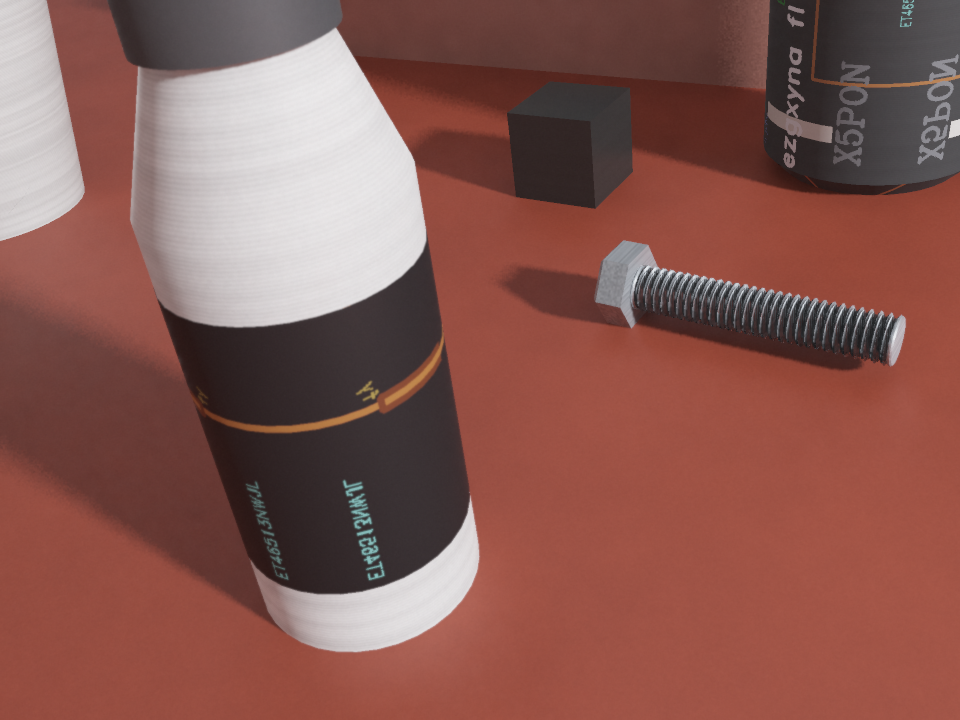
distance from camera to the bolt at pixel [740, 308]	23 centimeters.
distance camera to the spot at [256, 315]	14 centimeters.
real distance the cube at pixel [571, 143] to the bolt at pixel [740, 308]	9 centimeters.
